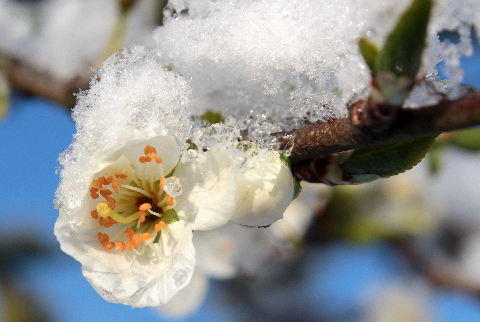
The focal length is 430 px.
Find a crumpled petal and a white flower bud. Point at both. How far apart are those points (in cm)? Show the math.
Crumpled petal: pixel (148, 273), depth ~ 4.5 cm
White flower bud: pixel (263, 189), depth ~ 4.1 cm
Gap in the image plane ~ 1.5 cm
Depth gap = 4.5 - 4.1 = 0.4 cm
Straight-line distance = sqrt(gap in the image plane**2 + depth gap**2) = sqrt(1.5**2 + 0.4**2) = 1.6 cm
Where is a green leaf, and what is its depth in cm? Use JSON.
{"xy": [389, 157], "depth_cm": 4.0}
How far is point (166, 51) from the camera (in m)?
0.048
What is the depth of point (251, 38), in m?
0.046
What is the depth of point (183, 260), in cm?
4.2
